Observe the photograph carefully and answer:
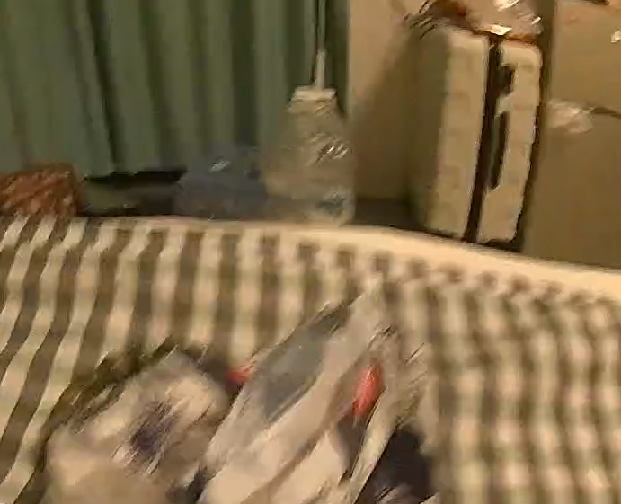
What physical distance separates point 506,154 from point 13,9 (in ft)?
4.64

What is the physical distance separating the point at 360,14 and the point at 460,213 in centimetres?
69.2

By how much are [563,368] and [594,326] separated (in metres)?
0.03

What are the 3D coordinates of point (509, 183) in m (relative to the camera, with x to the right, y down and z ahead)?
(0.548, -0.204, 1.456)

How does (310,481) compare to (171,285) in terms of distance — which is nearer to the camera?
(310,481)

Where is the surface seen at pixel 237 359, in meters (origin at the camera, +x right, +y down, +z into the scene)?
(-0.029, 0.044, 0.222)

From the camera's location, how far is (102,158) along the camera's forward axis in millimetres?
1887

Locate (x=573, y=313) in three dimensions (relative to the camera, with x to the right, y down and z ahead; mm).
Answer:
(128, 22, 246)

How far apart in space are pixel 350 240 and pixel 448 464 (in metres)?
0.14

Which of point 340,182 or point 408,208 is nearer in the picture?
point 340,182

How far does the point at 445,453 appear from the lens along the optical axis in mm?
190

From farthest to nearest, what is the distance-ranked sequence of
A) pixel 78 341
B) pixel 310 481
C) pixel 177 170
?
pixel 177 170 → pixel 78 341 → pixel 310 481

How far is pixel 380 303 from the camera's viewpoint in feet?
0.81

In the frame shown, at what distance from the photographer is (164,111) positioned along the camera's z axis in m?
1.86

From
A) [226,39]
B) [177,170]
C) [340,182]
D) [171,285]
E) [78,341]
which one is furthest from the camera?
[177,170]

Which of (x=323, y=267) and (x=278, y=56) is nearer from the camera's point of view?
(x=323, y=267)

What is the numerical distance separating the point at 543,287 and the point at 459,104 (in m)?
1.19

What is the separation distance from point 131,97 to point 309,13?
67.3 centimetres

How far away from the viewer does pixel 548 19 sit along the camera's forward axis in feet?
4.25

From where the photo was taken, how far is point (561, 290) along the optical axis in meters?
0.27

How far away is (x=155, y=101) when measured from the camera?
6.061ft

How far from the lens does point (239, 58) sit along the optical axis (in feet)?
5.81

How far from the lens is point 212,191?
1.42m
